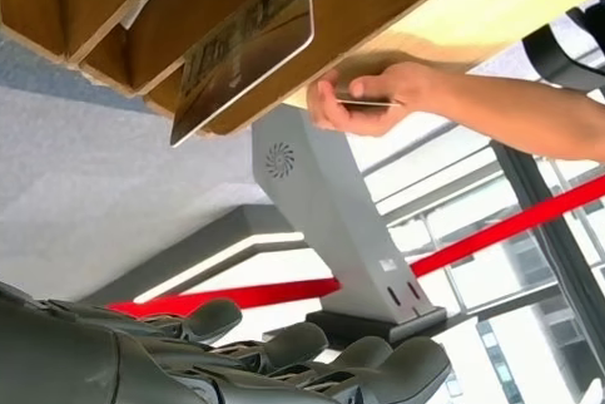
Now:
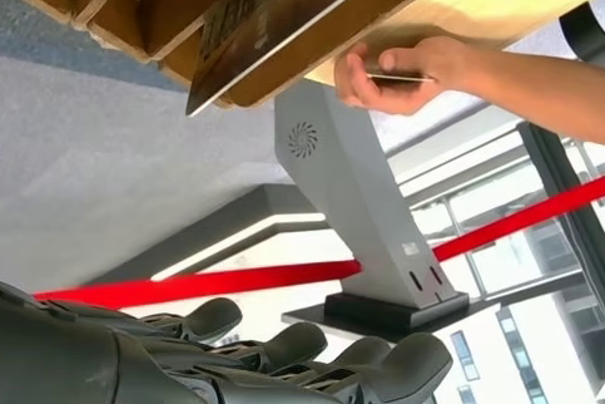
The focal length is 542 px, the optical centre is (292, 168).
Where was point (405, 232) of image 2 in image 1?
[382, 249]
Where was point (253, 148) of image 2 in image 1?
[231, 169]
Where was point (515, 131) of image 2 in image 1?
[488, 147]
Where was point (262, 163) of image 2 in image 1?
[240, 184]
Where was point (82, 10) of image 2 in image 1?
[74, 52]
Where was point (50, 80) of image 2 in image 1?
[26, 105]
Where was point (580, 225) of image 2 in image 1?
[554, 237]
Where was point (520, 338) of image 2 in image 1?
[501, 352]
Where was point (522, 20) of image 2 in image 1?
[484, 45]
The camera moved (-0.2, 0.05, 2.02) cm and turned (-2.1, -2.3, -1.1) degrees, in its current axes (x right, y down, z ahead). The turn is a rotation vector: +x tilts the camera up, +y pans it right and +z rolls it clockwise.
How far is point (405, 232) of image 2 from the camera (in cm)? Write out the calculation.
In image 1: (382, 249)
Lens distortion: small
Corrected for the turn = (382, 249) rotated by (2.1, 2.3, 1.1) degrees = (403, 231)
Disparity in x = 403 − 405 = -2 px, too small to triangulate
Depth by eye ≈ 129.9 cm
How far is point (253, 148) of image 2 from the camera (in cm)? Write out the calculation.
In image 1: (231, 169)
Lens distortion: small
Corrected for the turn = (231, 169) rotated by (2.1, 2.3, 1.1) degrees = (253, 148)
Disparity in x = 253 − 253 = 0 px, too small to triangulate
Depth by eye ≈ 283.7 cm
